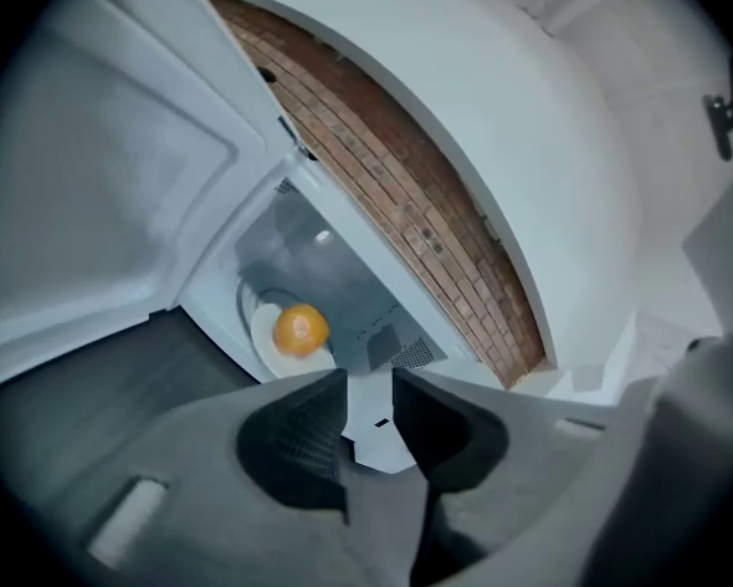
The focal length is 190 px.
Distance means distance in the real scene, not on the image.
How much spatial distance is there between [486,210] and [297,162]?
686 mm

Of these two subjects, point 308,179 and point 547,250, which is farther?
point 547,250

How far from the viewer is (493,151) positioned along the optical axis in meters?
0.443

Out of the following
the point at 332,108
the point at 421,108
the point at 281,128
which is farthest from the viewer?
the point at 332,108

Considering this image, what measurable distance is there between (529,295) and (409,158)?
775mm

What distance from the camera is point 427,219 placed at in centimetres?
63.3

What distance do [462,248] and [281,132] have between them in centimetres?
72.5

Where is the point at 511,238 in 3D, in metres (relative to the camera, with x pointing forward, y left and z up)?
(0.559, -0.529, 0.196)

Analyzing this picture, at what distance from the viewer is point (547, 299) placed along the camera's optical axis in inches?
24.71

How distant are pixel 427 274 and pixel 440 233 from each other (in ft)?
0.539

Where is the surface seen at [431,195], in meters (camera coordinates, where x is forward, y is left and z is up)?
(0.606, -0.237, 0.355)

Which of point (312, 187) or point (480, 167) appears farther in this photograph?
point (480, 167)

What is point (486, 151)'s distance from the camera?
44.3cm

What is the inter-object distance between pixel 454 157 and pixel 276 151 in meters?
0.623

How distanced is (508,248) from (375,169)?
591 mm

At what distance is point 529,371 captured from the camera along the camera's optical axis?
36.52 inches

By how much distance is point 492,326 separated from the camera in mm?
792

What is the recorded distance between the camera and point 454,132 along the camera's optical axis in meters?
0.424

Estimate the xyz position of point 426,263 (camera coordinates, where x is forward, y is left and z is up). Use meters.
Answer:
(0.683, -0.229, 0.115)

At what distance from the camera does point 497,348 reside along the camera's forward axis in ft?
2.745

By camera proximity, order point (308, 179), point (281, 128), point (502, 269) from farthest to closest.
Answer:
1. point (502, 269)
2. point (308, 179)
3. point (281, 128)

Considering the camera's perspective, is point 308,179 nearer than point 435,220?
Yes

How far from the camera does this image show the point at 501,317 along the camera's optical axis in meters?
0.782
